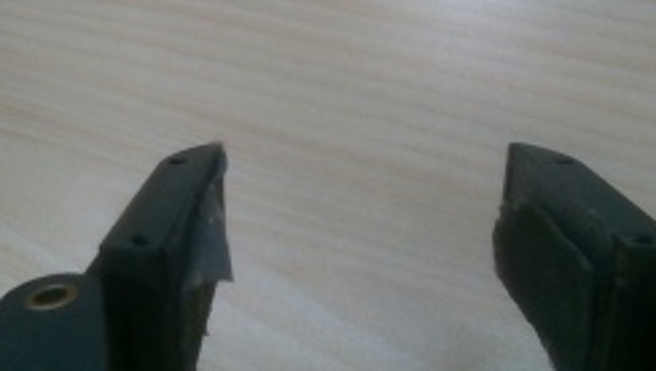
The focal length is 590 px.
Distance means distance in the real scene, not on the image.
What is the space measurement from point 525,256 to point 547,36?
0.12 metres

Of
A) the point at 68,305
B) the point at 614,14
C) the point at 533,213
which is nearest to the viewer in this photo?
the point at 68,305

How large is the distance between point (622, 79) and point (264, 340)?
0.417 ft

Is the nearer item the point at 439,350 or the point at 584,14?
the point at 439,350

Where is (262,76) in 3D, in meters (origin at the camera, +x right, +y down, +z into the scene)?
(-0.021, -0.035, 0.185)

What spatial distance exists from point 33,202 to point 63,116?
0.03 metres

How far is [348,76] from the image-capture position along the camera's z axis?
0.599 ft

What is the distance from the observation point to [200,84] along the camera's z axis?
0.609 feet

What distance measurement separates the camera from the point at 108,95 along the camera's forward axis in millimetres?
186

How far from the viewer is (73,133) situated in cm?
18.0

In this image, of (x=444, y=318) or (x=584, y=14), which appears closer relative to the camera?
(x=444, y=318)

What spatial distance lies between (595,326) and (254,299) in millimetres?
89

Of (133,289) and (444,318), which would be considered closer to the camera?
(133,289)

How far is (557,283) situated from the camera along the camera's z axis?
0.08m

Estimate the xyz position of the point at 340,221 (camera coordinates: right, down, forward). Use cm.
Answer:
(0.3, 0.9, 15.7)

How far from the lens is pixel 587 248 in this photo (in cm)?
7.8

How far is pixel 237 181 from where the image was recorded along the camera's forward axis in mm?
166

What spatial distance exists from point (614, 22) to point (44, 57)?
0.19 m

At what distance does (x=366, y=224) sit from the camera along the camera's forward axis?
156 mm

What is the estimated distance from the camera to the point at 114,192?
167 millimetres

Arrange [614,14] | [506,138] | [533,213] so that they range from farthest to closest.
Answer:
1. [614,14]
2. [506,138]
3. [533,213]

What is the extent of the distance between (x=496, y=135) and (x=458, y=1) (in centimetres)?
5.7

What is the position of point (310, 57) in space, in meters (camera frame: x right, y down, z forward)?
(-0.006, -0.042, 0.188)
